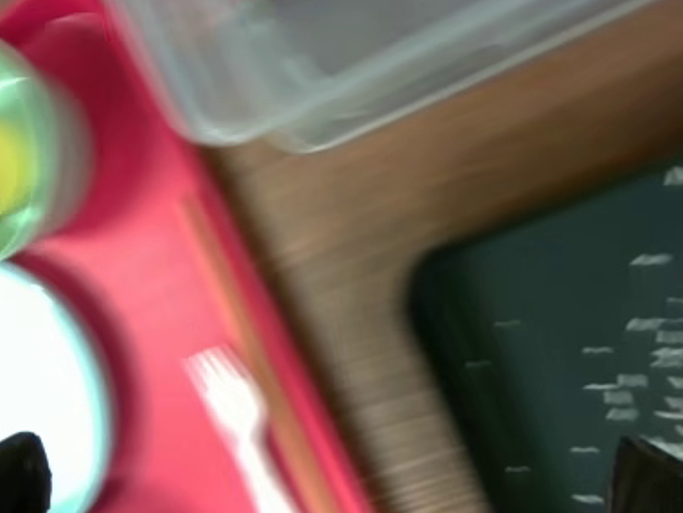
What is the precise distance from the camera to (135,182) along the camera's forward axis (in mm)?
316

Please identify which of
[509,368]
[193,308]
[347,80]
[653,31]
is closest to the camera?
[347,80]

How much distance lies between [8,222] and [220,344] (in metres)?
0.14

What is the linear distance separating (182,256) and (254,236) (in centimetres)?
4.3

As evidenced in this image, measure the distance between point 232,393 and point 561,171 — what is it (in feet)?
0.65

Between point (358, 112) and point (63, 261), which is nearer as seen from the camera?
point (358, 112)

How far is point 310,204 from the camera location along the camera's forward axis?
0.30m

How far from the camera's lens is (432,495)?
0.30m

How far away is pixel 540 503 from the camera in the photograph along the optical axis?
0.931ft

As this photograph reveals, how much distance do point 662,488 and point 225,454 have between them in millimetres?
278

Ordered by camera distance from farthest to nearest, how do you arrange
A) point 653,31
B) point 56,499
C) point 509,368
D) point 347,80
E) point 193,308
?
point 56,499, point 193,308, point 509,368, point 653,31, point 347,80

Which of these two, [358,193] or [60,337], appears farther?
[60,337]

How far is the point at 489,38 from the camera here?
10.20 inches

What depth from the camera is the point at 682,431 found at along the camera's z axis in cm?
26.3

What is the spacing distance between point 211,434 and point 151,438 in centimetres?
3.9

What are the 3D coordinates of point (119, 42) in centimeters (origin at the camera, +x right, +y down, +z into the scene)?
(-11.8, -11.3, 30.3)

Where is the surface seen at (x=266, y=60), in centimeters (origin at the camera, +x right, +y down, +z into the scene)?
(-3.7, -9.6, 28.4)

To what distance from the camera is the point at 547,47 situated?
0.26 metres

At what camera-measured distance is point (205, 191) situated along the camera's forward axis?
29.5cm

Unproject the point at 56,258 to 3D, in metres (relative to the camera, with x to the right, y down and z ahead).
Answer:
(-0.166, 0.001, 0.335)

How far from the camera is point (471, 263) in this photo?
0.905 feet

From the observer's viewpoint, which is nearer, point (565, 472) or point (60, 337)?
point (565, 472)

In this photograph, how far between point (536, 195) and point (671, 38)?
84mm
